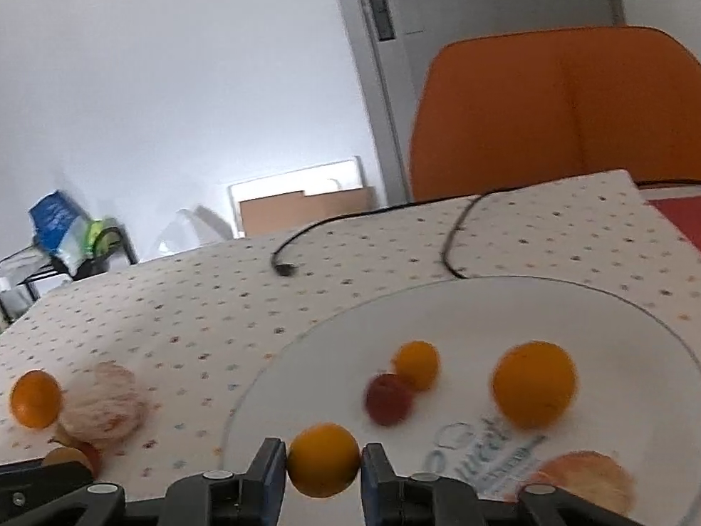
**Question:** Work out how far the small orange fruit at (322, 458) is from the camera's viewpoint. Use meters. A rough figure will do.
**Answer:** 0.13 m, roughly.

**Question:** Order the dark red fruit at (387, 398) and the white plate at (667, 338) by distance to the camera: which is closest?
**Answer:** I'd say the white plate.

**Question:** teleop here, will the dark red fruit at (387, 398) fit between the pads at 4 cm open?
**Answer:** yes

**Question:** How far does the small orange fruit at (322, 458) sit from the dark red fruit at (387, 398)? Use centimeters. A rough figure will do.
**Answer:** It's about 13 cm.

